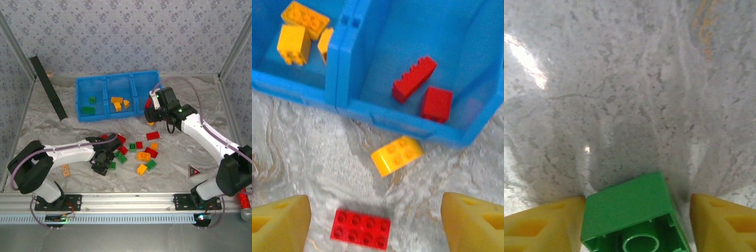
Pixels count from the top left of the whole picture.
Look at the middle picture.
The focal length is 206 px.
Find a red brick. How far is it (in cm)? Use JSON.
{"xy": [360, 229], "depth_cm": 22.7}
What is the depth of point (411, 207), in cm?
25.3
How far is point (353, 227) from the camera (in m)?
0.227
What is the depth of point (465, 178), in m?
0.264
